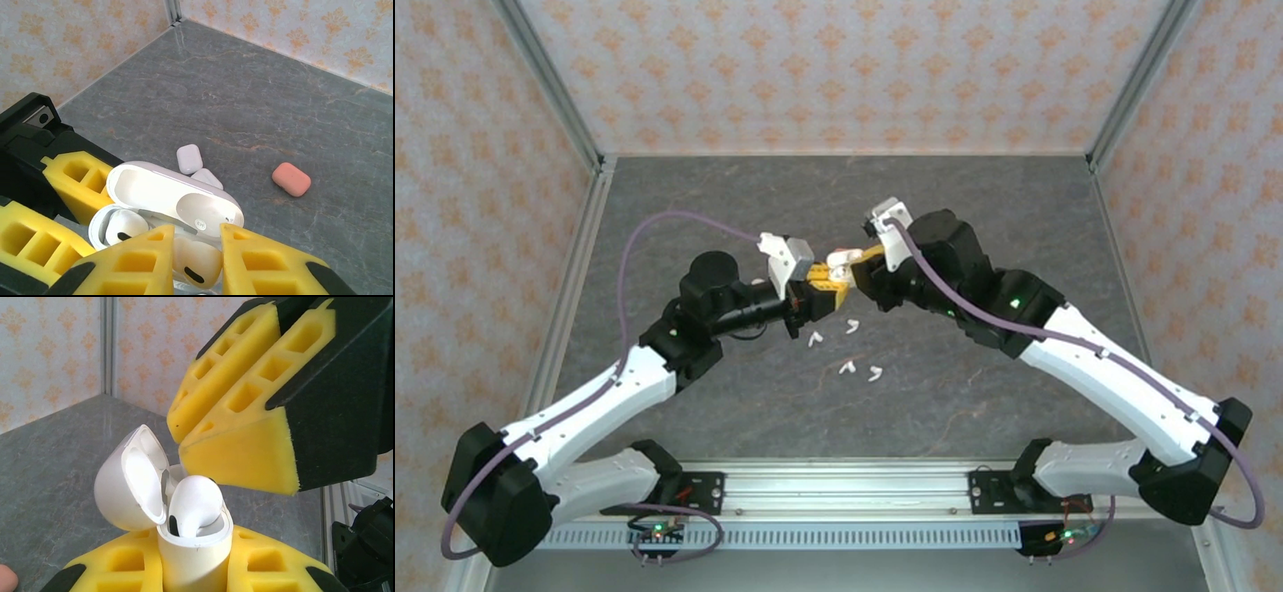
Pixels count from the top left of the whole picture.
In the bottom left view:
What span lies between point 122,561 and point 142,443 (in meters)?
0.039

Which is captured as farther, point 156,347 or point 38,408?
point 156,347

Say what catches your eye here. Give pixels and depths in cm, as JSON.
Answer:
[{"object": "charging case", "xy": [194, 559], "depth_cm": 6.0}, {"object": "seated earbud", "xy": [194, 505], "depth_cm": 6.6}]

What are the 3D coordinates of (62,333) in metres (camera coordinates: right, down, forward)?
(-0.347, -0.285, 0.632)

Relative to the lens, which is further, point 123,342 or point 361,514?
point 123,342

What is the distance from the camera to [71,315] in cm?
64.0

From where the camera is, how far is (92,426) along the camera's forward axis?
0.644 metres

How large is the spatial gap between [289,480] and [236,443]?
0.069ft

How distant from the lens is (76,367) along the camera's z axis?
0.714 metres

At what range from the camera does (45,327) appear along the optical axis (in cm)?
58.6

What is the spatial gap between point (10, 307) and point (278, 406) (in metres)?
0.655

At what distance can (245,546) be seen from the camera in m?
0.070

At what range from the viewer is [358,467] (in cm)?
8.4

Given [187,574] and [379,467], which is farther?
[379,467]

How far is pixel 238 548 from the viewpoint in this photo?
0.070 meters

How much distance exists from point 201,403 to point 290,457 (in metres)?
0.042

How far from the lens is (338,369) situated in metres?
0.062

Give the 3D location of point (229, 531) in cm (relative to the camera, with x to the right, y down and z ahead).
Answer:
(0.8, 2.3, 6.5)
